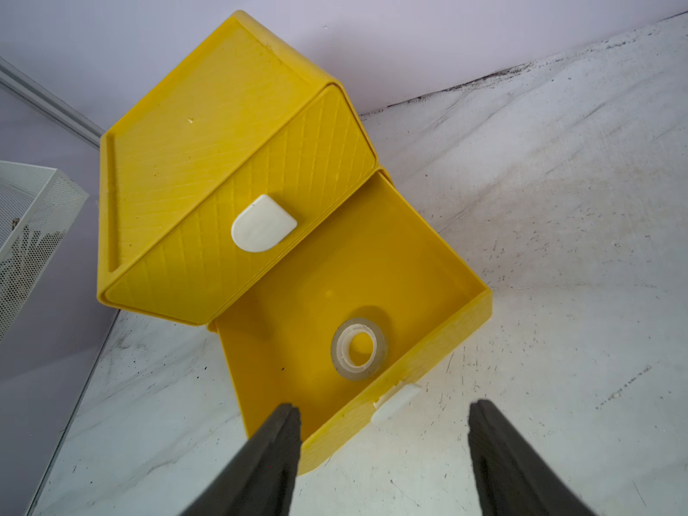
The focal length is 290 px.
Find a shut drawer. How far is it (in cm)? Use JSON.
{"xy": [286, 188], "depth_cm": 19.5}
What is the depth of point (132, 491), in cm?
37.3
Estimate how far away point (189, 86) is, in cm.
25.6
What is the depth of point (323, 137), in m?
0.187
